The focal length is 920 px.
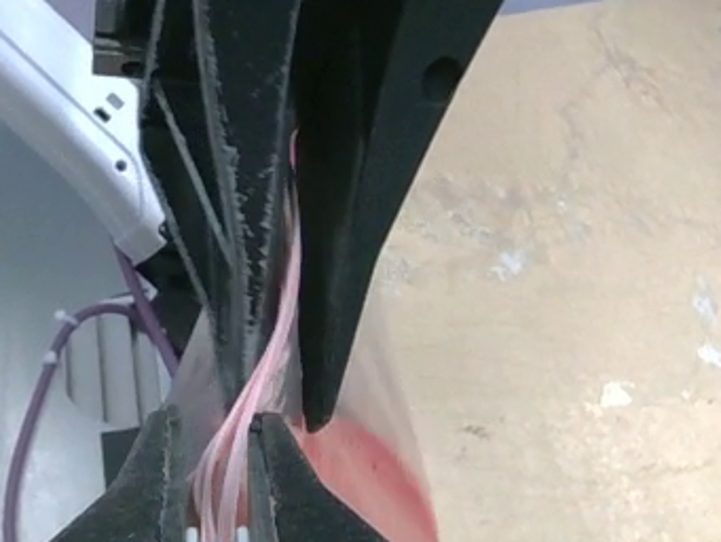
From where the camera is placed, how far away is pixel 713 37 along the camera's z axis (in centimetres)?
75.4

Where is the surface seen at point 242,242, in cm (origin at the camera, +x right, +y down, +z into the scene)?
(-2.4, -0.6, 17.9)

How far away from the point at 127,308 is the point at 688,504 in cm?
35.4

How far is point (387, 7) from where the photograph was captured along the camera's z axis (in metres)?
0.169

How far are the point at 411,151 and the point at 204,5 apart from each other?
0.166ft

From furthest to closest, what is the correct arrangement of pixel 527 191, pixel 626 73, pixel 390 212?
pixel 626 73
pixel 527 191
pixel 390 212

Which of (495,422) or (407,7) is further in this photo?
(495,422)

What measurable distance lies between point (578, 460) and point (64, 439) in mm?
305

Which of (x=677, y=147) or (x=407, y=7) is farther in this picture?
(x=677, y=147)

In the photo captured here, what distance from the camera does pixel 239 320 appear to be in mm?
183

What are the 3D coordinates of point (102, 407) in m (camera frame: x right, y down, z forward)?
(-0.160, 0.084, 0.554)

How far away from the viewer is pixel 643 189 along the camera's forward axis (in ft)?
2.193

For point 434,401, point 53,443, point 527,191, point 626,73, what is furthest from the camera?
point 626,73

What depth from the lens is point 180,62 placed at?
0.192 meters

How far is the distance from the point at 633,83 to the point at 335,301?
0.593m

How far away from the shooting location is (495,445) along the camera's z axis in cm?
56.2

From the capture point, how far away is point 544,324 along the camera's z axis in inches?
23.90

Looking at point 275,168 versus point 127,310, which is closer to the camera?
point 275,168

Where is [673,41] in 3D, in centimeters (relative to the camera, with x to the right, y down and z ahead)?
(24.0, -17.9, 74.9)

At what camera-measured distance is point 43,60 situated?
427 millimetres

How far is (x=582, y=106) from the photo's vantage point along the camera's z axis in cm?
70.9

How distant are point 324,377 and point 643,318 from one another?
0.455 m

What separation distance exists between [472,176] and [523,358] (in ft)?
0.479
